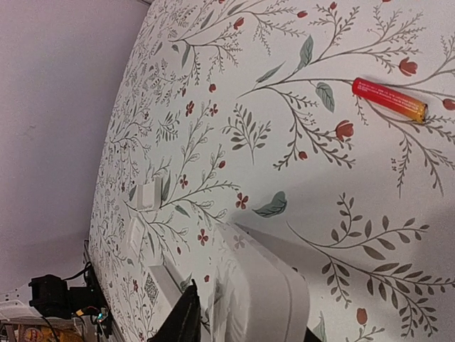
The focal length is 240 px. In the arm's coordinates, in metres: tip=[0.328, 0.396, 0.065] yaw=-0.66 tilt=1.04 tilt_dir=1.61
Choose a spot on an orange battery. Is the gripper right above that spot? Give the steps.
Orange battery: pixel (408, 106)
Going straight down, the gripper lands at: (302, 274)
Error right in the image ≈ 0.076 m
Error up in the image ≈ 0.077 m
Image right, in the arm's axes = (cos(yaw), sin(yaw)) = (cos(-0.66), sin(-0.66)) = (0.790, -0.613)
Image up, in the arm's axes = (-sin(yaw), cos(yaw)) = (0.613, 0.790)
Move = error right × image right + error up × image up = 0.076 × (0.790, -0.613) + 0.077 × (0.613, 0.790) = (0.107, 0.014) m
Goal = tip + move = (0.328, 0.396) + (0.107, 0.014) = (0.435, 0.410) m
Length of the move = √(0.107² + 0.014²) = 0.108 m
Lined up (within 0.02 m)? 0.108 ≥ 0.02, so no
